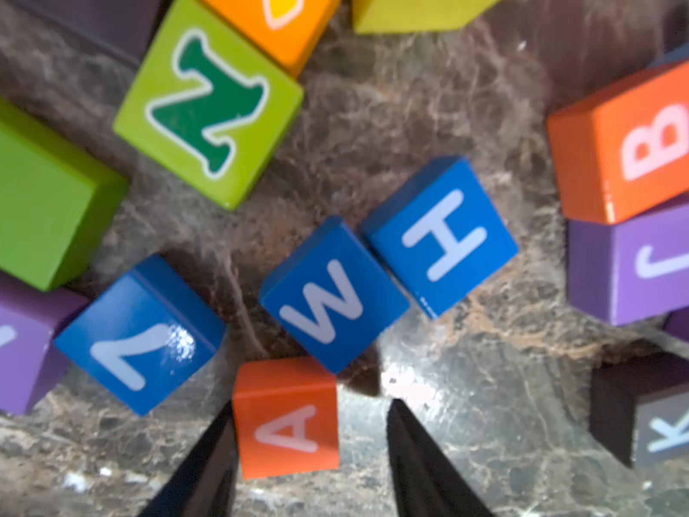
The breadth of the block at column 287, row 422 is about 3.0 cm.
